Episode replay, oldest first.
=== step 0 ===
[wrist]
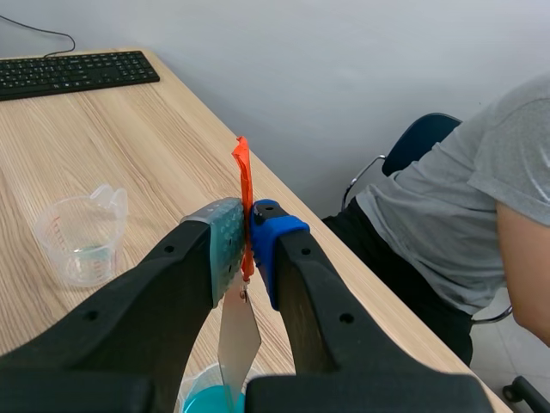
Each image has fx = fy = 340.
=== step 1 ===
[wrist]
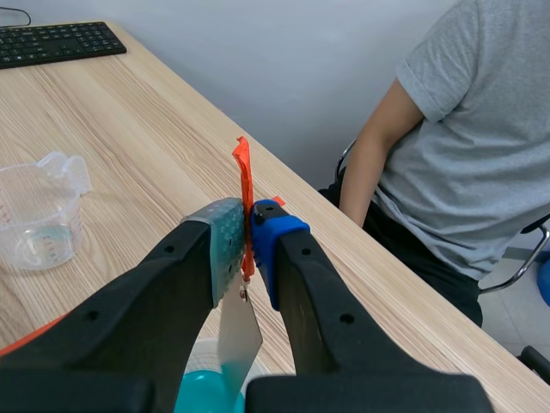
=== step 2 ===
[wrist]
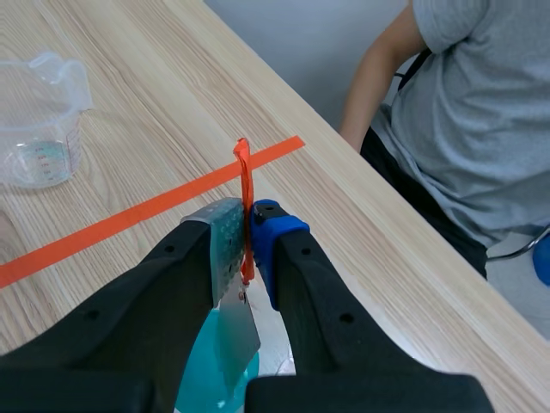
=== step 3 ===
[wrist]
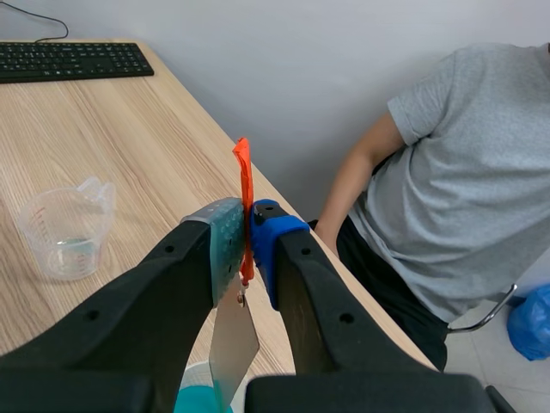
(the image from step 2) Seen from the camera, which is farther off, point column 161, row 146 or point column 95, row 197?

point column 161, row 146

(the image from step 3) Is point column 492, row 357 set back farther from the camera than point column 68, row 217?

Yes

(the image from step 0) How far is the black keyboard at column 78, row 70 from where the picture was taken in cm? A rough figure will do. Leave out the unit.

70

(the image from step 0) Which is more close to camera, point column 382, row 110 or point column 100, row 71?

point column 100, row 71

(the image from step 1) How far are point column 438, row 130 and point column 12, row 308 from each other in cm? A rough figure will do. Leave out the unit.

68

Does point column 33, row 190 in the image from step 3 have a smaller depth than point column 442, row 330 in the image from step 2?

No

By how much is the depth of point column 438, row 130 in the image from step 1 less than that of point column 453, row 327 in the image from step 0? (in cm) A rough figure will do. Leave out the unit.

12

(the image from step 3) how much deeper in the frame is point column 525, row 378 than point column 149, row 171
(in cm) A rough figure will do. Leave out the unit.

87

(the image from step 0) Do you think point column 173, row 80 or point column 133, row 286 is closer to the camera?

point column 133, row 286

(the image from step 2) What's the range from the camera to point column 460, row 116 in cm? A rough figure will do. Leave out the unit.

61

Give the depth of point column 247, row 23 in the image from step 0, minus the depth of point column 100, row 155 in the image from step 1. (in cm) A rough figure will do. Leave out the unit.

30

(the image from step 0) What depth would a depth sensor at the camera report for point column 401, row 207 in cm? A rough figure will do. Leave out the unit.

76

